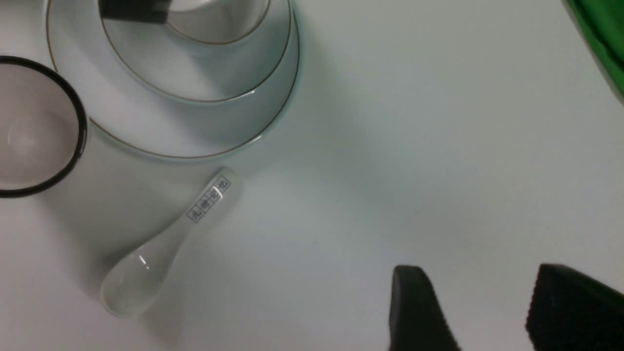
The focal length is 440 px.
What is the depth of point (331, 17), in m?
0.39
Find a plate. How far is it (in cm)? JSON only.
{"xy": [202, 73], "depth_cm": 34.4}
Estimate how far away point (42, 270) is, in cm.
31.2
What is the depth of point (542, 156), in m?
0.46
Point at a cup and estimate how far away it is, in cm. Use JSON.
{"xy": [44, 125], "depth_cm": 30.7}
